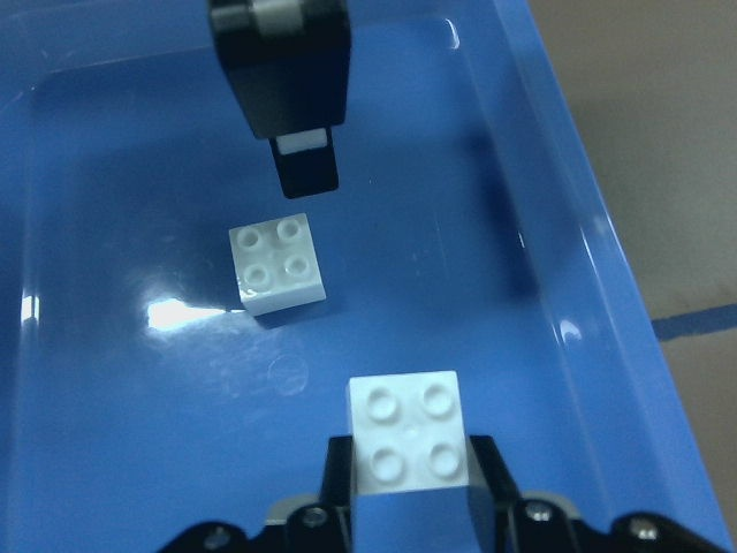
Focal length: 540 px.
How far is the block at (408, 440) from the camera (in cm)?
14.8
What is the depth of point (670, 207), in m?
0.24
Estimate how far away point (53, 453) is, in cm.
20.3
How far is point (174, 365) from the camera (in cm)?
21.5
